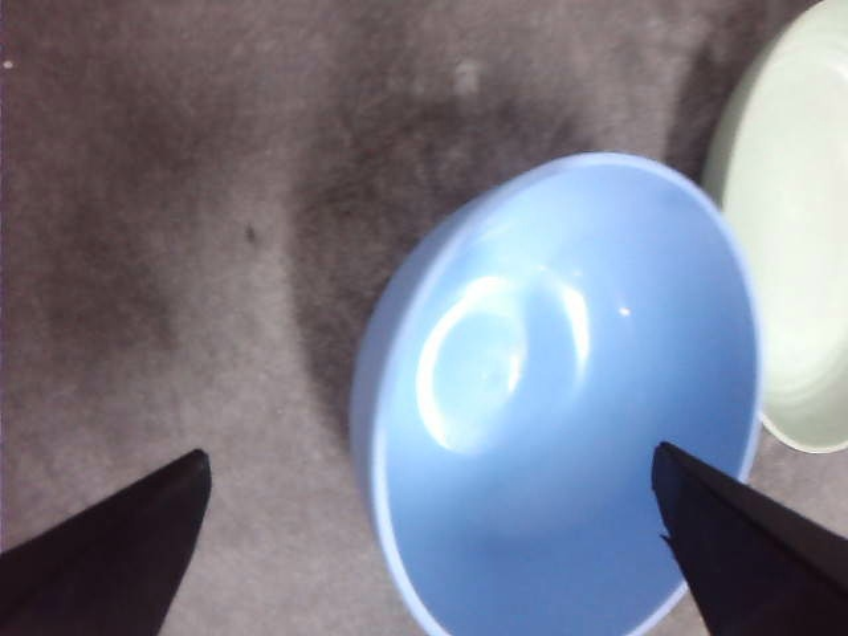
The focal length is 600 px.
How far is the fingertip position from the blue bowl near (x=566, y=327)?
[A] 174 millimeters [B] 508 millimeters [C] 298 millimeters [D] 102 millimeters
[D]
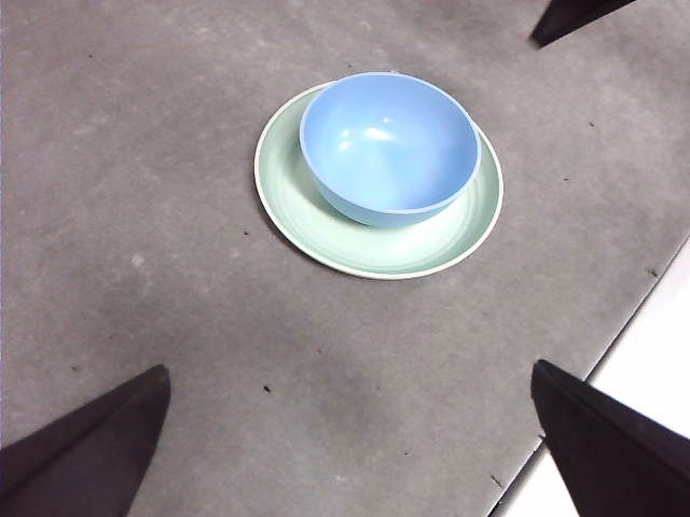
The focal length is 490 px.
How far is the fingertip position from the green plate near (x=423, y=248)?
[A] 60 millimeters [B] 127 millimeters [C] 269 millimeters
[C]
